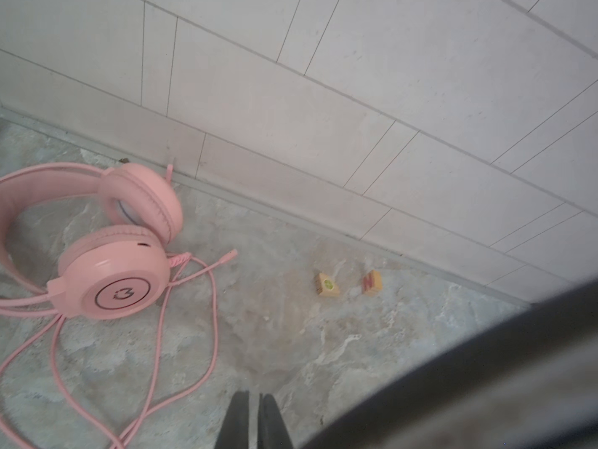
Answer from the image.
Estimate depth: pixel (404, 148).
A) 148.4 centimetres
B) 44.5 centimetres
C) 24.4 centimetres
D) 81.2 centimetres
Answer: B
How far apart are pixel (60, 368) and pixel (97, 98) in real space, point to point?
A) 33.9 centimetres
B) 17.8 centimetres
Answer: A
Is pixel (125, 301) more in the foreground than pixel (506, 260)?
A) No
B) Yes
Answer: B
